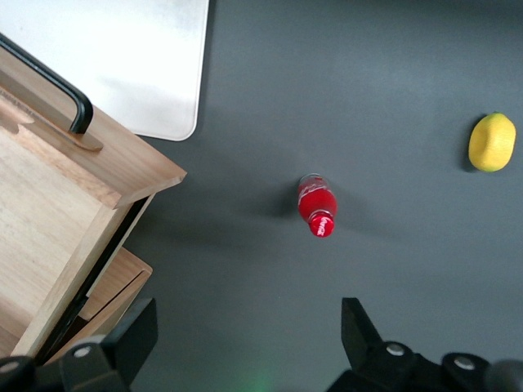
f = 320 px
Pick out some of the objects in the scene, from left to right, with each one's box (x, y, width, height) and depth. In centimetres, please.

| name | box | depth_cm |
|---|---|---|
| white tray | [0, 0, 208, 140] | 51.0 |
| wooden drawer cabinet | [0, 48, 186, 309] | 35.4 |
| red bottle | [298, 174, 39, 64] | 39.5 |
| yellow lemon | [468, 112, 48, 60] | 44.5 |

